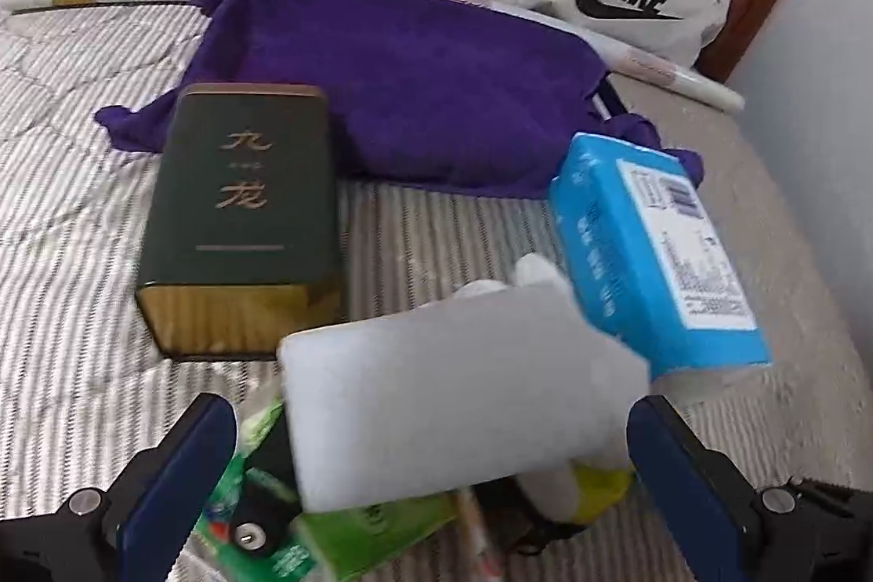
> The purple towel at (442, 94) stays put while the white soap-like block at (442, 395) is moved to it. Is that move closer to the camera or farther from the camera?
Farther.
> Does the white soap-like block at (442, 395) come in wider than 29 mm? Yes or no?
Yes.
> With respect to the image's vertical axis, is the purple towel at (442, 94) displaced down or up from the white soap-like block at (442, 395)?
Up.
